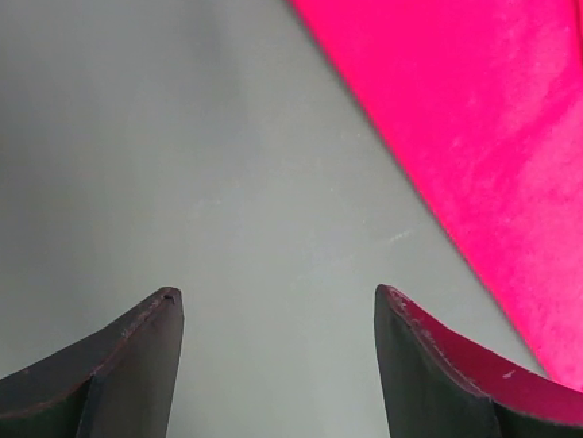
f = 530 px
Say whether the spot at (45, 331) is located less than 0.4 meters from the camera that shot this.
yes
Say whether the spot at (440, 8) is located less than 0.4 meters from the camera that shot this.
yes
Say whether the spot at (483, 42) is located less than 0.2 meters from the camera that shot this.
no
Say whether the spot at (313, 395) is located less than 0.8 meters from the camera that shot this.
yes
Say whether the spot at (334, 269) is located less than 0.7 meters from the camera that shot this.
yes
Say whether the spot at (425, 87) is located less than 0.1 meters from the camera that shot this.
no
